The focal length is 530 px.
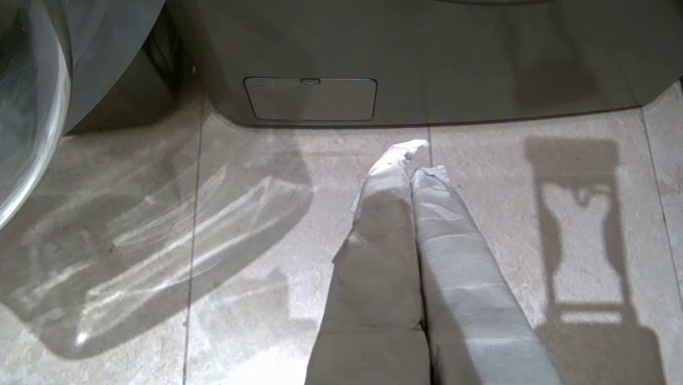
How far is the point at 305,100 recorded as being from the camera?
2.255 ft

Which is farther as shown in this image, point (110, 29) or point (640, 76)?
point (640, 76)

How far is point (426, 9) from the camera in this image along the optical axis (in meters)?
0.522

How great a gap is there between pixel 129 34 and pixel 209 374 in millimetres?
448

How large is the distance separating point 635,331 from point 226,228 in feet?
1.855

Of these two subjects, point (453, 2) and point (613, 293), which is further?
point (613, 293)

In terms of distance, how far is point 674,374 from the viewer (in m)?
0.662

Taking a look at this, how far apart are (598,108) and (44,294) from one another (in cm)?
80.4

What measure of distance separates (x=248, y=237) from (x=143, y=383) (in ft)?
0.732

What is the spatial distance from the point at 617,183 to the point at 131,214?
0.688m

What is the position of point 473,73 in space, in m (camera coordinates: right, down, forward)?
(0.159, -0.143, 0.636)

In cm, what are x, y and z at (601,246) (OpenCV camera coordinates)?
(36.2, 7.5, 71.8)

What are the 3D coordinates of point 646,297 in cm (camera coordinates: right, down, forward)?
(41.4, 14.3, 69.5)

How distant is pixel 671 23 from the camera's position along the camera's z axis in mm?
572

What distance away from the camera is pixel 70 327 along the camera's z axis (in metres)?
0.683

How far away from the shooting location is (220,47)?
57.9cm

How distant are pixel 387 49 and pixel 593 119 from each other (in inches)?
15.19

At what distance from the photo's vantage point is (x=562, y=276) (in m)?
0.705

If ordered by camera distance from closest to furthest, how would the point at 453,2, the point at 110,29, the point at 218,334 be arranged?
the point at 110,29
the point at 453,2
the point at 218,334

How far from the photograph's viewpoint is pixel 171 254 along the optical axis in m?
0.712

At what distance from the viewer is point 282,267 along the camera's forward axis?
0.709 m

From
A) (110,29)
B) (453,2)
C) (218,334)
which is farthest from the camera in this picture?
(218,334)
